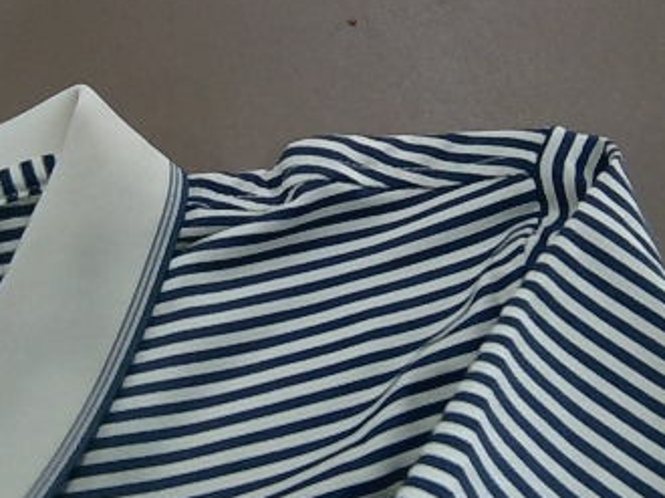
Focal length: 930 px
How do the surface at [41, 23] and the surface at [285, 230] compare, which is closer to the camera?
The surface at [285, 230]

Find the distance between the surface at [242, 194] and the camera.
~27.7 cm

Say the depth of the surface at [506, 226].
~26.6 cm

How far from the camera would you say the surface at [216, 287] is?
~26.0 cm

